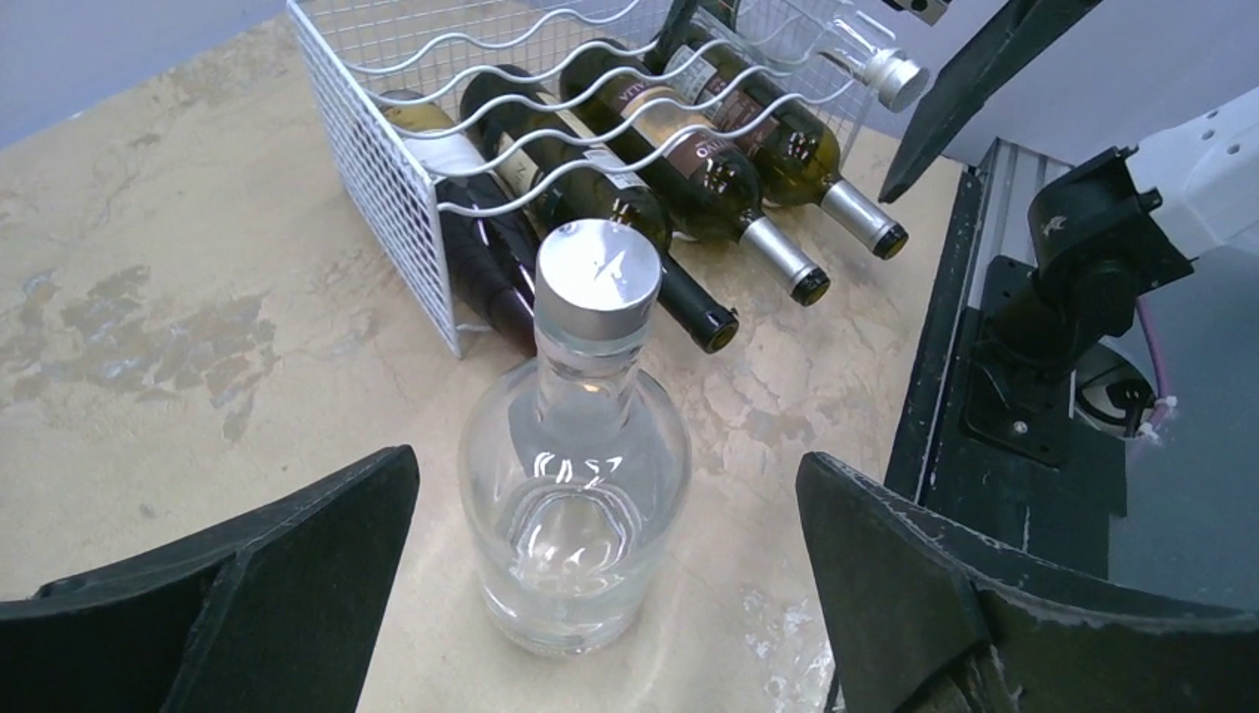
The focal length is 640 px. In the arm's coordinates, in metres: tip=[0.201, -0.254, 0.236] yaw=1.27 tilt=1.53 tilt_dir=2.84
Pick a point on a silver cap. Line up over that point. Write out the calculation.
Silver cap: pixel (596, 256)
Going straight down, the gripper lands at: (580, 690)
Offset right in the picture ≈ -0.005 m (measured in the arm's xy plane; from this camera angle, the point appears right of the landing spot)
Offset up in the picture ≈ 0.053 m
Picture right, in the arm's axes = (cos(yaw), sin(yaw)) = (cos(1.27), sin(1.27)) = (0.296, 0.955)
Picture up, in the arm's axes = (-sin(yaw), cos(yaw)) = (-0.955, 0.296)
Move = offset right × picture right + offset up × picture up = -0.005 × (0.296, 0.955) + 0.053 × (-0.955, 0.296) = (-0.052, 0.011) m
Goal = tip + move = (0.201, -0.254) + (-0.052, 0.011) = (0.149, -0.243) m
Distance to move = √((-0.052)² + 0.011²) = 0.053 m
Already lined up (within 0.02 m)? 0.053 ≥ 0.02, so no
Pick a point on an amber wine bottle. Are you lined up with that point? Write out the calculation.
Amber wine bottle: pixel (588, 193)
Going straight down, the gripper lands at: (580, 690)
Offset right in the picture ≈ -0.014 m
Offset up in the picture ≈ 0.290 m
Picture right, in the arm's axes = (cos(yaw), sin(yaw)) = (cos(1.27), sin(1.27)) = (0.296, 0.955)
Picture up, in the arm's axes = (-sin(yaw), cos(yaw)) = (-0.955, 0.296)
Move = offset right × picture right + offset up × picture up = -0.014 × (0.296, 0.955) + 0.290 × (-0.955, 0.296) = (-0.281, 0.072) m
Goal = tip + move = (0.201, -0.254) + (-0.281, 0.072) = (-0.080, -0.182) m
Distance to move = √((-0.281)² + 0.072²) = 0.290 m
Lined up (within 0.02 m)? 0.290 ≥ 0.02, so no
